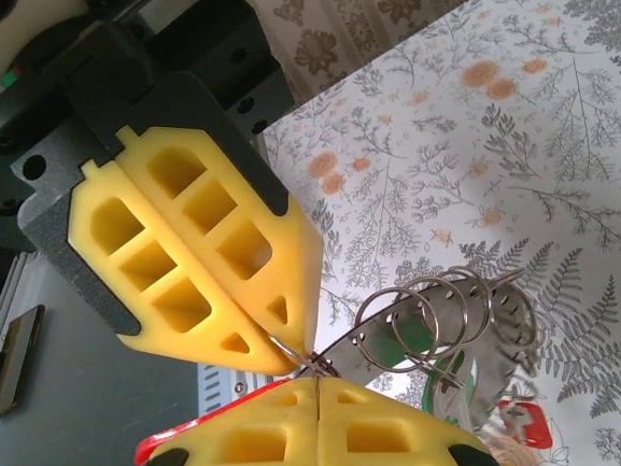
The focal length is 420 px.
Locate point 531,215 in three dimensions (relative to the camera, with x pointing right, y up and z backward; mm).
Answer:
(183, 14, -346)

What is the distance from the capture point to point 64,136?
95mm

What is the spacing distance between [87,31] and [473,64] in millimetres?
469

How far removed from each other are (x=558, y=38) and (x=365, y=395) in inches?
19.47

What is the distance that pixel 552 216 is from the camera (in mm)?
336

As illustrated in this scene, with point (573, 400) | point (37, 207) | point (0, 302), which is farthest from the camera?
point (0, 302)

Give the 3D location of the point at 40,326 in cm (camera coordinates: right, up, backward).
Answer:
(-41.8, -14.5, -64.3)

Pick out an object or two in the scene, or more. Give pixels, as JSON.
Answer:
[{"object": "silver key blade", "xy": [503, 352]}, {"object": "green tag", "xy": [397, 353]}, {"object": "keyring", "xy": [438, 325]}]

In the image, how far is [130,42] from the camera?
0.095 meters

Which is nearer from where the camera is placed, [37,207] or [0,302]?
[37,207]

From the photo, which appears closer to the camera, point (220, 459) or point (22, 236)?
point (220, 459)

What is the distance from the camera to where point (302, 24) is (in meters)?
0.605

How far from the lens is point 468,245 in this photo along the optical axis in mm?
360

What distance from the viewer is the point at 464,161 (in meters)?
0.411

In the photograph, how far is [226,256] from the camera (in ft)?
0.313

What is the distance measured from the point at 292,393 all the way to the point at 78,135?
0.074 meters

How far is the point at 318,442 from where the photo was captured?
0.064m
